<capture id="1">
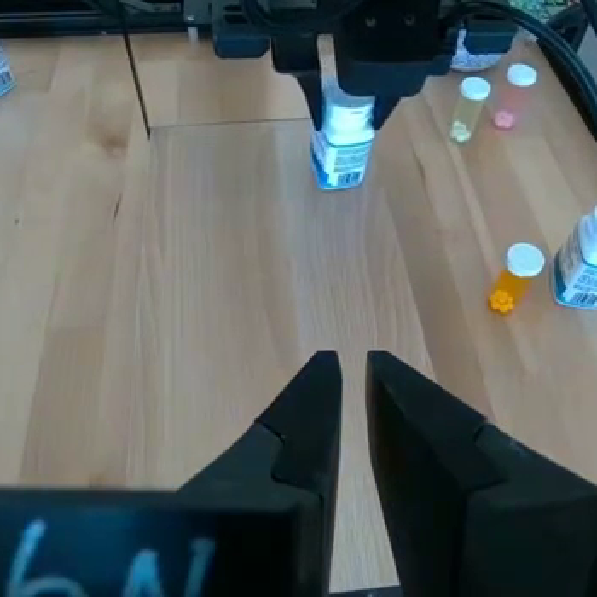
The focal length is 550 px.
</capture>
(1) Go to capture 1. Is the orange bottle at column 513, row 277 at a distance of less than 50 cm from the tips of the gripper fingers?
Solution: Yes.
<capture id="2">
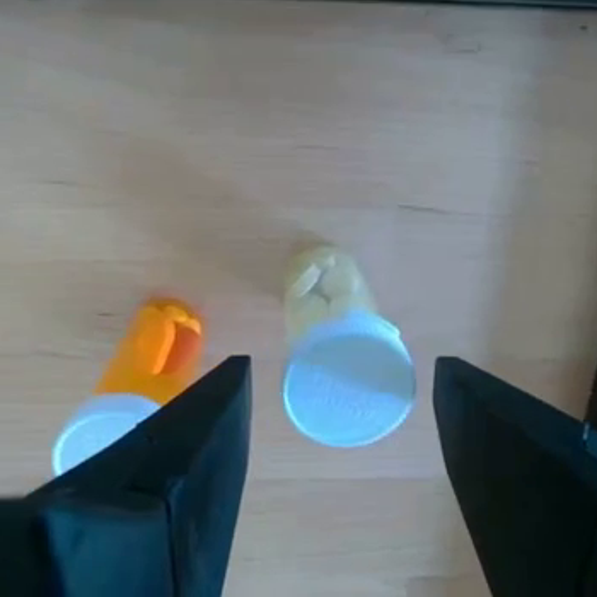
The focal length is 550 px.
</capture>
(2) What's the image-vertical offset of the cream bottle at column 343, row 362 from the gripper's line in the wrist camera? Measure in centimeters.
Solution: Around 0.8 cm up, I think.
